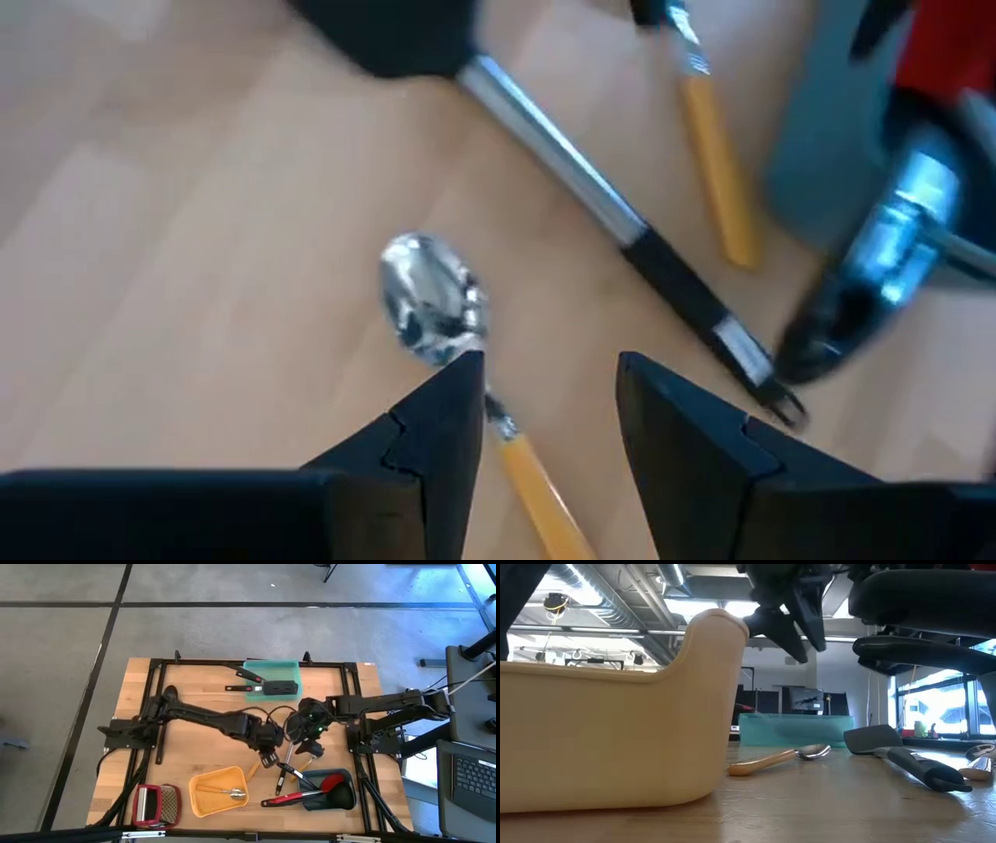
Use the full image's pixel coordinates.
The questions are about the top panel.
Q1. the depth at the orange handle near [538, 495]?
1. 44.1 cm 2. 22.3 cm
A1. 2

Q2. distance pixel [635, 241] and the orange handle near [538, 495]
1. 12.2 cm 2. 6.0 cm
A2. 1

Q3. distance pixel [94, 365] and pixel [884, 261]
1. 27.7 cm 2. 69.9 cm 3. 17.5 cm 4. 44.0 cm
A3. 1

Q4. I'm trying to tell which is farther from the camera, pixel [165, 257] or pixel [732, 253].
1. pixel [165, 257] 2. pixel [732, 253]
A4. 2

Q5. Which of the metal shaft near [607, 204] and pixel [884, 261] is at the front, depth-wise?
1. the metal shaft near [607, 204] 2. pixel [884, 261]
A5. 2

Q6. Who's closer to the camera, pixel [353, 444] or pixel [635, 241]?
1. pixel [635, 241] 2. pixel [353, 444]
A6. 2

